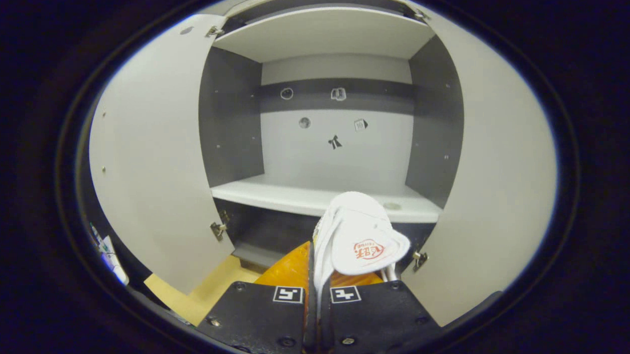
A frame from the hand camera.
(1) What depth would a depth sensor at the camera report for pixel (233, 69)? Use centimetres.
Solution: About 29.4 cm.
(2) Give me the depth of the cabinet at (325, 197). Use centimetres.
Solution: Approximately 31.9 cm.
(3) Need the camera-distance difference: pixel (250, 196) minus pixel (277, 278). Use centimetres.
Solution: That's about 21.8 cm.
(4) Identify the one closer to the camera: pixel (412, 162) or pixel (363, 168).
Solution: Pixel (412, 162), I think.
(5) depth check: pixel (436, 102) vs pixel (254, 129), which is farther
Solution: Pixel (254, 129), it's more distant.
(6) What's the distance between pixel (412, 162) and the cabinet at (325, 197)? Use centimetres.
Solution: It comes to 29.9 cm.
(7) Determine the distance from pixel (250, 196) to pixel (254, 129). Use centimetres.
Solution: Best guess: 29.3 cm.
